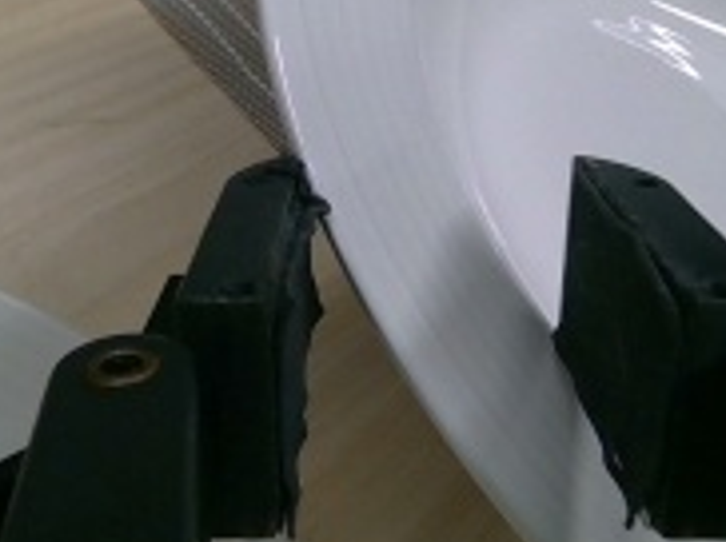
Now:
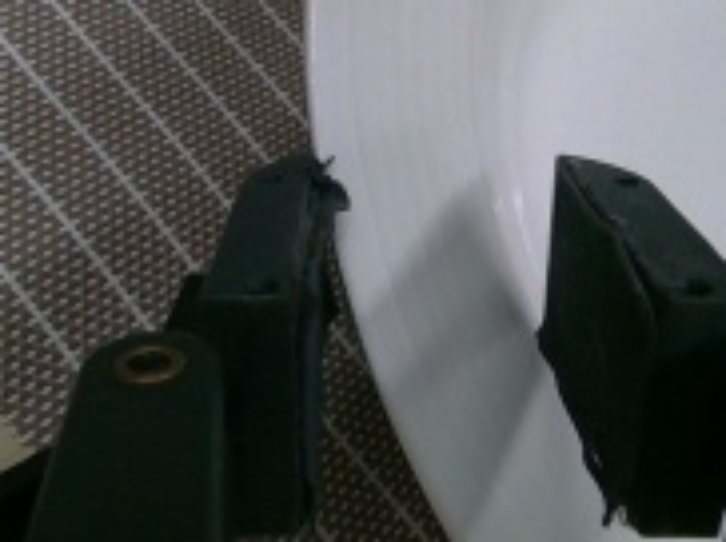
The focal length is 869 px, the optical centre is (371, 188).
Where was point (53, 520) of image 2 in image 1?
on the gripper
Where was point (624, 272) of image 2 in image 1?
on the gripper
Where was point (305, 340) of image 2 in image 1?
on the gripper
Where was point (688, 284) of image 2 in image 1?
on the gripper
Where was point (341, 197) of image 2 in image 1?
on the gripper
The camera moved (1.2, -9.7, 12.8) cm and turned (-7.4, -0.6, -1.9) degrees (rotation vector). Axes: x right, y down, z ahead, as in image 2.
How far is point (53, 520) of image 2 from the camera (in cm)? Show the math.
Match in image 1: it moves with the camera, so can't triangulate
Estimated depth ≈ 5.5 cm
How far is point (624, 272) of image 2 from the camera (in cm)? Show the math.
Match in image 1: it moves with the camera, so can't triangulate
Estimated depth ≈ 8.0 cm
